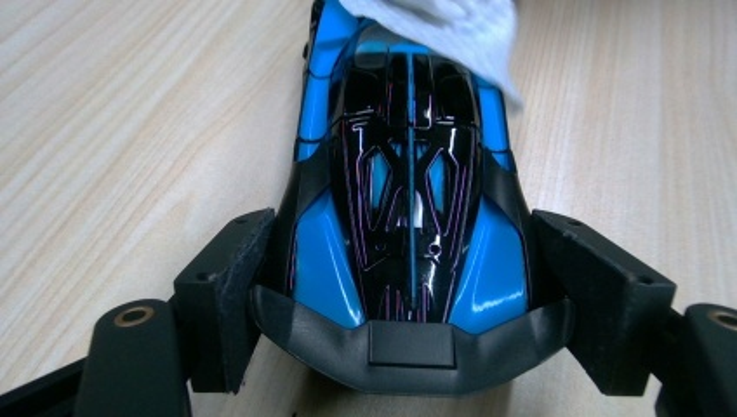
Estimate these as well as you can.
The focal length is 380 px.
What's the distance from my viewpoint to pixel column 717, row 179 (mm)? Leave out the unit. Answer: 138
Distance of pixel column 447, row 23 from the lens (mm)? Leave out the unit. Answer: 104
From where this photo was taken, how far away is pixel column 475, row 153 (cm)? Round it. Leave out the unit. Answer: 9
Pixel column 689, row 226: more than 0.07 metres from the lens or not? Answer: Yes
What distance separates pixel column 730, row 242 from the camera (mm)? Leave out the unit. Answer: 127
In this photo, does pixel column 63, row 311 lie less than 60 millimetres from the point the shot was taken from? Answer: No
